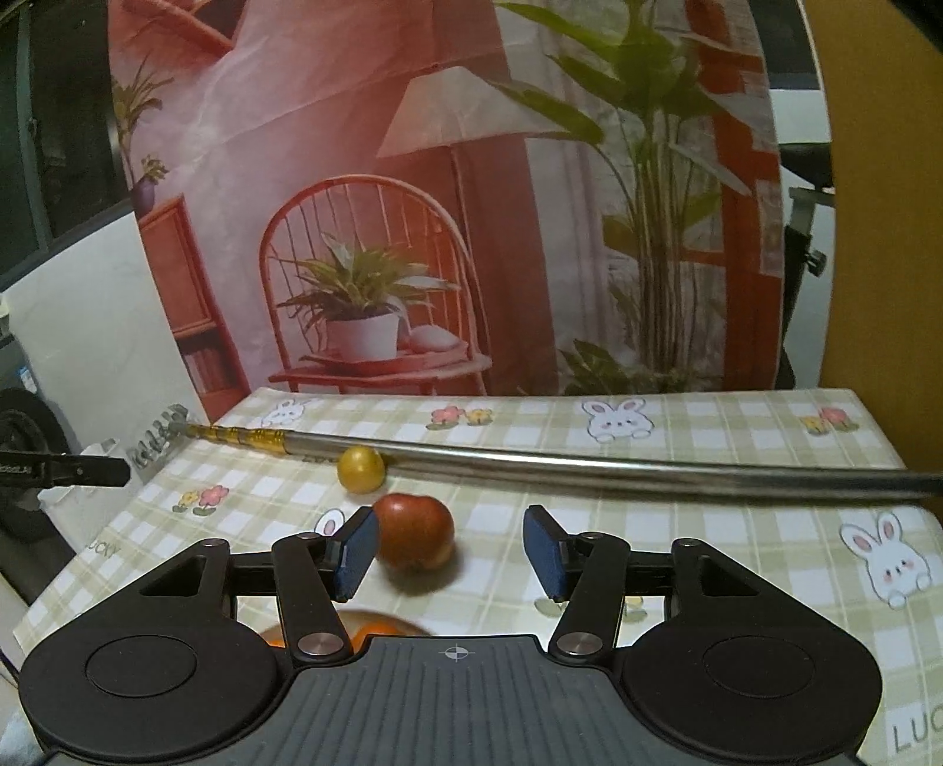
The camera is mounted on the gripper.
1. What is the depth value of the small yellow fruit at x=361, y=472?
a) 41.1 cm
b) 185.2 cm
c) 87.2 cm
d) 393.0 cm
a) 41.1 cm
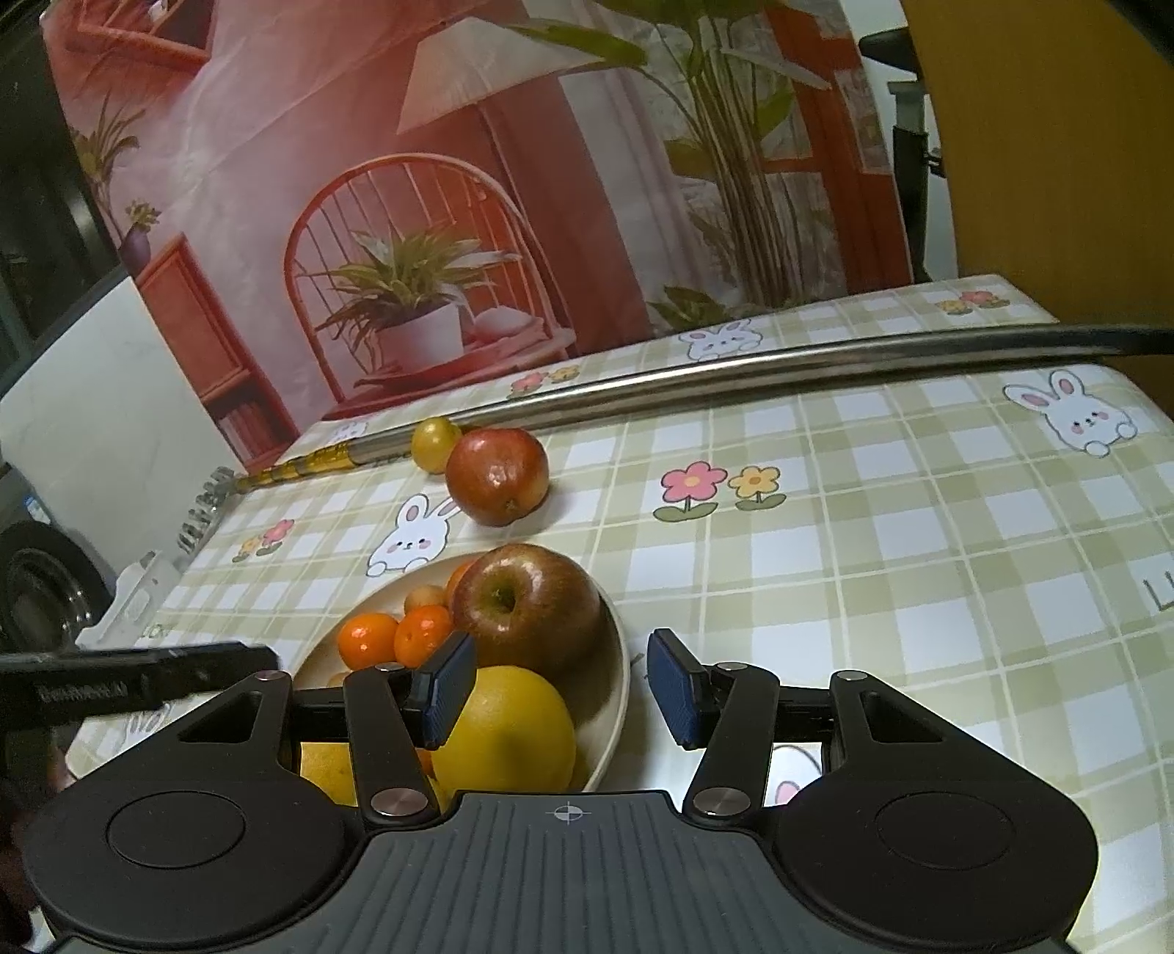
2. What is the depth value of the metal rod at x=1012, y=346?
a) 16.8 cm
b) 27.8 cm
b) 27.8 cm
